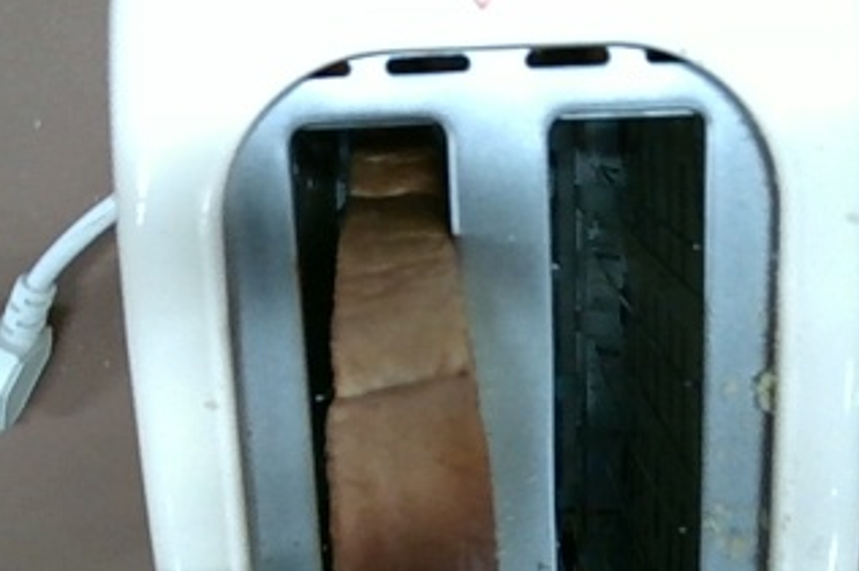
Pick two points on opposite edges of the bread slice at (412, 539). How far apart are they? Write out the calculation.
True span ≈ 1.9 cm
Edge pixels: (326, 544), (497, 535)
Span in the image = √((497 − 326)² + (544 − 535)²) = 171 px
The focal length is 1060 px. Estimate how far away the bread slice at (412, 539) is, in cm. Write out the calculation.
Distance from the camera = focal length × true span / span in the image = 1060 × 1.9 / 171 = 11.8 cm
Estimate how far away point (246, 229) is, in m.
0.17
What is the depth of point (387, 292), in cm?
15.4
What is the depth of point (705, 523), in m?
0.18
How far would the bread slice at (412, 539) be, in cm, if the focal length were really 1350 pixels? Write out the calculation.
Distance from the camera = focal length × true span / span in the image = 1350 × 1.9 / 171 = 15.0 cm
